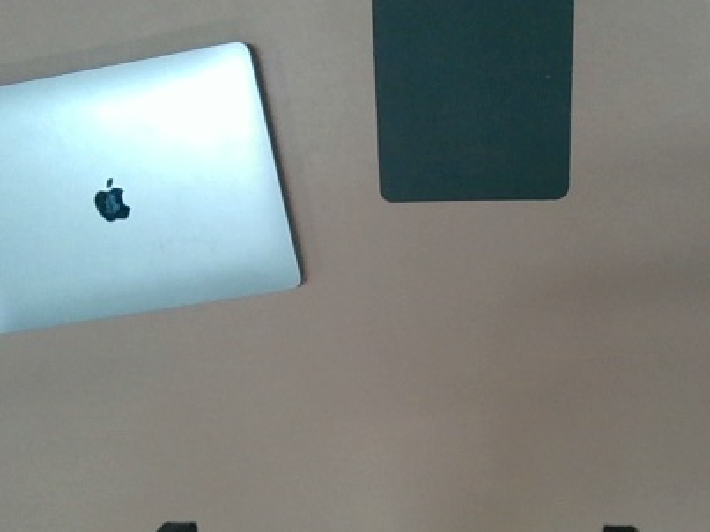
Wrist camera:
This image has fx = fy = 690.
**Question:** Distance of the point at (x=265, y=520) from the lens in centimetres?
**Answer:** 70.2 cm

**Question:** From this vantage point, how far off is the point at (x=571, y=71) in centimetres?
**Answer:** 55.7 cm

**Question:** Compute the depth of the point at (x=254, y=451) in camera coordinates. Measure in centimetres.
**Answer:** 68.5 cm

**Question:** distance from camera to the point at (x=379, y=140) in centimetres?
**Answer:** 59.5 cm

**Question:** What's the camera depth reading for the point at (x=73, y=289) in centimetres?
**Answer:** 66.6 cm

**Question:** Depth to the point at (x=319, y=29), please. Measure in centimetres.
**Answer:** 58.2 cm

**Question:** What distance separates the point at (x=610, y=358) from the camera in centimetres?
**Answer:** 60.8 cm

